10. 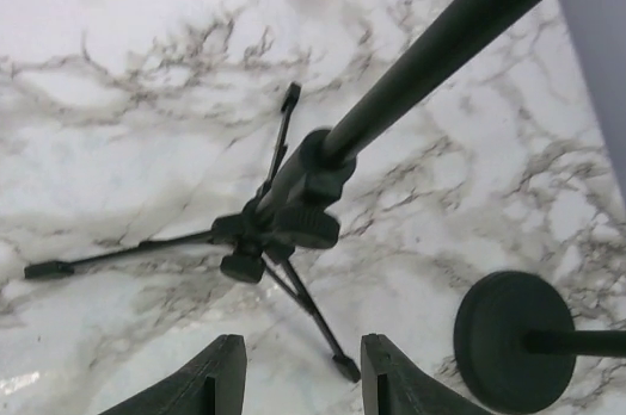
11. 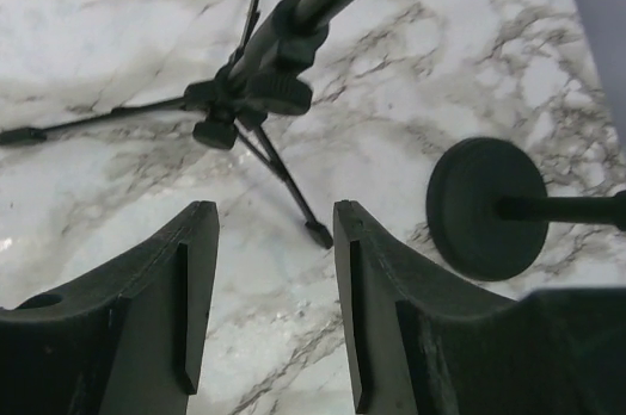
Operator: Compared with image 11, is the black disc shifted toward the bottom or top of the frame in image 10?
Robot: bottom
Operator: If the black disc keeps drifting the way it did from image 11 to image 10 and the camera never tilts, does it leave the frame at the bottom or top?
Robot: bottom
